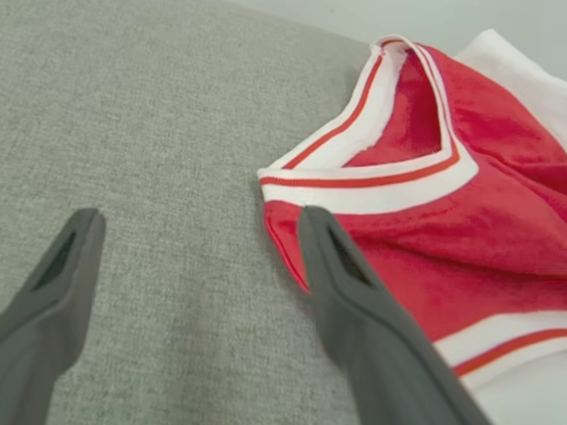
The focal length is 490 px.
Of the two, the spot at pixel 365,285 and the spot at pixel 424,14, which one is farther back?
the spot at pixel 424,14
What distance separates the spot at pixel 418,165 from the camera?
The camera is 0.207 meters from the spot at pixel 418,165.
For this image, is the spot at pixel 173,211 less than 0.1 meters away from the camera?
No
